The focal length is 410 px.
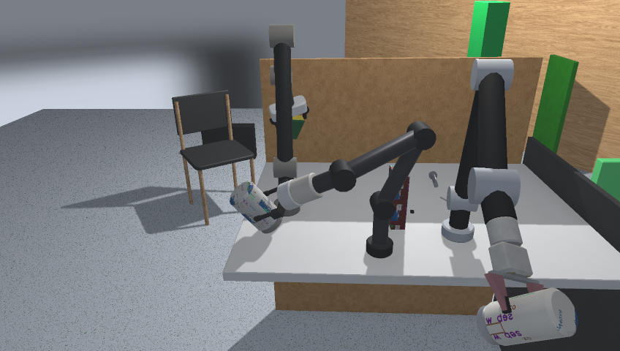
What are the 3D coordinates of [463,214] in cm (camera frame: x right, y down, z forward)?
(43.2, 11.0, 116.1)

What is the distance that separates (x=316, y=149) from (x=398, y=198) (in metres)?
0.650

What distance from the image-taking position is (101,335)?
203.0 centimetres

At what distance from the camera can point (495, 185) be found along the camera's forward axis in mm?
729

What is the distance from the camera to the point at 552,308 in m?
0.582

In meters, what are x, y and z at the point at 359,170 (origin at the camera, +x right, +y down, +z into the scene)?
(0.112, -0.011, 0.938)

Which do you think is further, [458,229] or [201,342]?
[201,342]

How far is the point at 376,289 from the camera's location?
2078mm

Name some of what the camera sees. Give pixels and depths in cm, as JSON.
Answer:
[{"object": "jar", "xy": [528, 319], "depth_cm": 60.3}]

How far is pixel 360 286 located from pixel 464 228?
1.000 metres

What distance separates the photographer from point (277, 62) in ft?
4.003

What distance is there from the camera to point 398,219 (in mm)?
1235

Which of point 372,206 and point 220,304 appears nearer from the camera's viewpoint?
point 372,206

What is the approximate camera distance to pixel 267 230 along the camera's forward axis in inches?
42.40

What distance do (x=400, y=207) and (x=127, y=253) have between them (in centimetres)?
208.1

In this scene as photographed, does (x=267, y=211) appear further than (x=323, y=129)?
No

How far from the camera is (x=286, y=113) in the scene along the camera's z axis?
1.249m

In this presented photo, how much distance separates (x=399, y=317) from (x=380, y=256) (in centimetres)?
114.7
